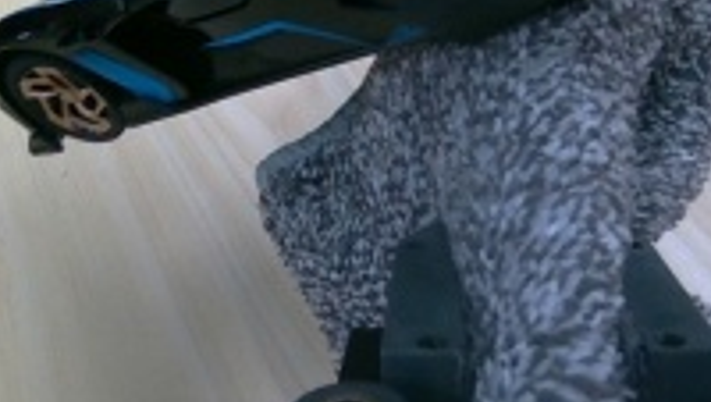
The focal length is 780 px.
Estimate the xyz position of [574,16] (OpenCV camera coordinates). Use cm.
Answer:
(2.6, -2.2, 8.9)

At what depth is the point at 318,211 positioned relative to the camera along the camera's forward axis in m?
0.13

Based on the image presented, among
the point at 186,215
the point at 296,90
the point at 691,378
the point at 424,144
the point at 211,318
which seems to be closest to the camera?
the point at 691,378

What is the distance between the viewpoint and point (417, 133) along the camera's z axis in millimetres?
100

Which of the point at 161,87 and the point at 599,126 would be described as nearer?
the point at 599,126

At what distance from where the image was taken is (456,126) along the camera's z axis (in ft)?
0.30

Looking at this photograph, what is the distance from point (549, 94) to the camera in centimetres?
8.6

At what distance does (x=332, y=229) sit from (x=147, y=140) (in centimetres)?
16.0

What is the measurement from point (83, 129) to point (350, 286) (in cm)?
6.5

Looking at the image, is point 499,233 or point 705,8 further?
point 705,8

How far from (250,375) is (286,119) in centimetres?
9.0

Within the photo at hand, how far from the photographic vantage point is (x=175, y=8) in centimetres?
12.3

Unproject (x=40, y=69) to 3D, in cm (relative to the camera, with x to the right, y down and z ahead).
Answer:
(-5.3, -2.2, 14.1)

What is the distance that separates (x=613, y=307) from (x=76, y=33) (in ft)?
0.32

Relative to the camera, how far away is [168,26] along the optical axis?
0.417 feet

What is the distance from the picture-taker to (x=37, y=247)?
250mm

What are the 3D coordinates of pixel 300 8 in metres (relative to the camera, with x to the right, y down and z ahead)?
(-0.007, -0.028, 0.115)

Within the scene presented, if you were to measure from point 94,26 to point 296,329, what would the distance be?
101mm

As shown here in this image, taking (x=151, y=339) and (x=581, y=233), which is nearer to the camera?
(x=581, y=233)

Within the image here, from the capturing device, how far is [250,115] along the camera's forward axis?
0.859 feet

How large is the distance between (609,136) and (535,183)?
11mm

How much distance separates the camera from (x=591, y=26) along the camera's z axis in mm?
89

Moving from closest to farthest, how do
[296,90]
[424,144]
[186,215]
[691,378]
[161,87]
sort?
[691,378] → [424,144] → [161,87] → [186,215] → [296,90]
